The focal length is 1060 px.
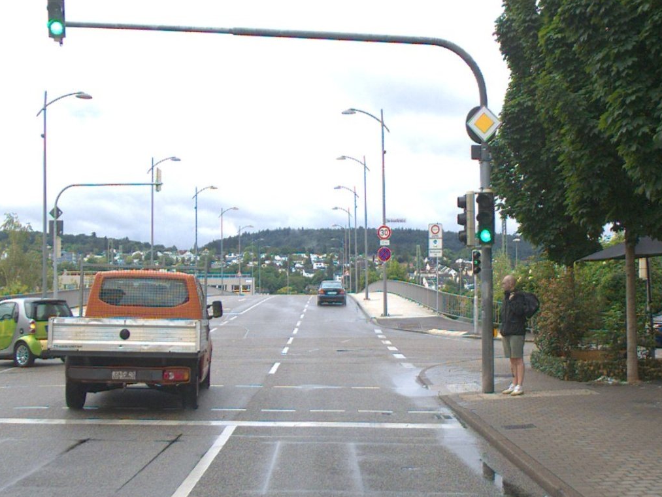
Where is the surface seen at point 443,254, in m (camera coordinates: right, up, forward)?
(4.87, -0.26, 45.69)

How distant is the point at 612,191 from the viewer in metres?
17.5

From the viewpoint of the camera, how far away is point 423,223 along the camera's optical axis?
4618 cm

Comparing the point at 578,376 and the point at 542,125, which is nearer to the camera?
the point at 578,376

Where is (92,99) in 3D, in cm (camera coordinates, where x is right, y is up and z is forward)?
(-928, 550, 4163)

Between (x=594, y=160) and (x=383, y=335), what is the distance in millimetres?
20667

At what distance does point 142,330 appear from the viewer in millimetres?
13821

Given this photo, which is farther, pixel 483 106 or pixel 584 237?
pixel 584 237

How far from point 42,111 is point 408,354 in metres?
19.6

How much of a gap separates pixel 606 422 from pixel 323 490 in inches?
189

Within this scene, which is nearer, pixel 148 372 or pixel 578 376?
pixel 148 372

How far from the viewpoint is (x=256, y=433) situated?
12.3 m

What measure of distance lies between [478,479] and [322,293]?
51.7 metres

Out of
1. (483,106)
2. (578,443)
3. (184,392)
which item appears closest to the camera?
(578,443)

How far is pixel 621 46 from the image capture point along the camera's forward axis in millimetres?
13593

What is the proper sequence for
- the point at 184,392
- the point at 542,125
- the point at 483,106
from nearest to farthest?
1. the point at 184,392
2. the point at 483,106
3. the point at 542,125

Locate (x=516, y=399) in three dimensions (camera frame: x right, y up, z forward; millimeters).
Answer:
(2761, -2139, 15549)

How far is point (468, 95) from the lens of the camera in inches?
687

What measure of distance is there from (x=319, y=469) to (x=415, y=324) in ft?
109

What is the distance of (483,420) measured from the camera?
1295cm

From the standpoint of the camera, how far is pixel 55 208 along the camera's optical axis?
43.2m

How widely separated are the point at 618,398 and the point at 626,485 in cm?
698

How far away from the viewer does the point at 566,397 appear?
51.2ft
